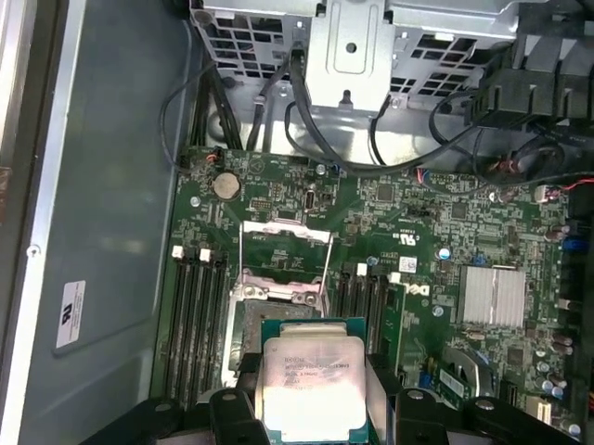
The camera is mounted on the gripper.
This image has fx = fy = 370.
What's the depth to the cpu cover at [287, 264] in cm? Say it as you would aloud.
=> twenty-eight centimetres
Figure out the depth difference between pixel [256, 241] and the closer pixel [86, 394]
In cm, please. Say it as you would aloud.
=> nine centimetres
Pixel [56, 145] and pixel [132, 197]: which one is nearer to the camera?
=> pixel [56, 145]
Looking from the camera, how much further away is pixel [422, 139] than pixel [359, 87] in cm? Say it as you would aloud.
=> nine centimetres
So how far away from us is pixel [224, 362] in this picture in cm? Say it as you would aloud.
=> twenty-eight centimetres
